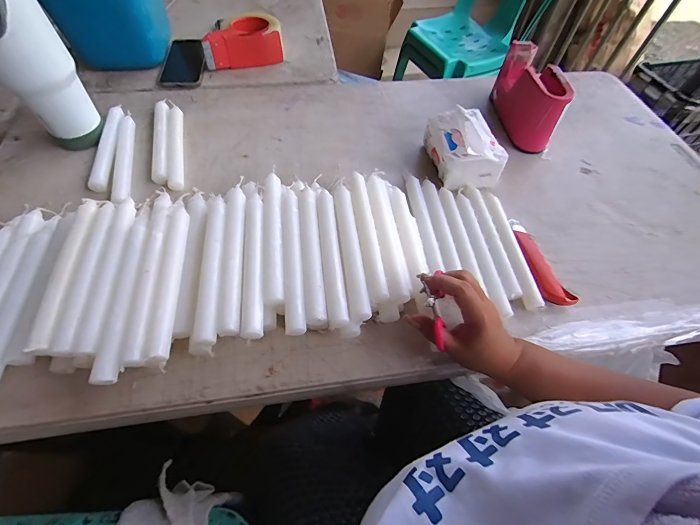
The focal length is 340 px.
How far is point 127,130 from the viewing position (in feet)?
1.891

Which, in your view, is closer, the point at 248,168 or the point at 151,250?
the point at 151,250

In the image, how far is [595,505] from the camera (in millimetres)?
177

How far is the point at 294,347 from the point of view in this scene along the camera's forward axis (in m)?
0.403

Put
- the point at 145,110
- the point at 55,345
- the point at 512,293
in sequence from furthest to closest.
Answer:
1. the point at 145,110
2. the point at 512,293
3. the point at 55,345

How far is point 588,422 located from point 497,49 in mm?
1606

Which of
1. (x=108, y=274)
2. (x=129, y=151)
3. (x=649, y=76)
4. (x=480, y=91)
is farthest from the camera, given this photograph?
(x=649, y=76)

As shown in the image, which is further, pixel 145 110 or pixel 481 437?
pixel 145 110

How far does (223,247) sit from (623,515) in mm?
390

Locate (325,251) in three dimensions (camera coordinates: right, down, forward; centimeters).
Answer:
(-2.9, -1.3, 40.7)

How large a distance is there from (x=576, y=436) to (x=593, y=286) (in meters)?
0.307

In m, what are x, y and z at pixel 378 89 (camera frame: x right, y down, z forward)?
(0.058, -0.360, 0.711)

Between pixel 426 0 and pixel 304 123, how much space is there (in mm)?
1805

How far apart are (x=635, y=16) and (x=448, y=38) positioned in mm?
1028

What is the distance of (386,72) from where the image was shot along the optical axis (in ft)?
6.458

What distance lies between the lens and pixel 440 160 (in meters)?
0.537

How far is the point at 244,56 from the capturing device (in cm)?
70.0

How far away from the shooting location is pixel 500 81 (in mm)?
666

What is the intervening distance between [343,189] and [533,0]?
1.942m

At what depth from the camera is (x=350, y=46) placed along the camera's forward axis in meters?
1.530

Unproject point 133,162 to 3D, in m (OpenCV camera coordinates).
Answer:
(-0.340, -0.157, 0.539)

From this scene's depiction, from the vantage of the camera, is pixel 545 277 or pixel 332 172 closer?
pixel 545 277

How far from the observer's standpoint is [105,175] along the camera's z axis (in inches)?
20.19
